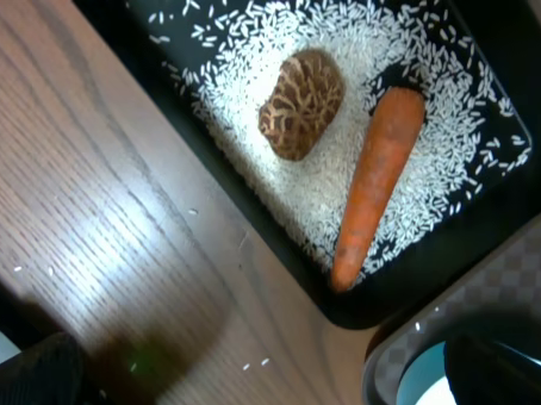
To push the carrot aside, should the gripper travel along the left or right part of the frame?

Right

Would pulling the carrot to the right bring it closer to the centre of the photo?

No

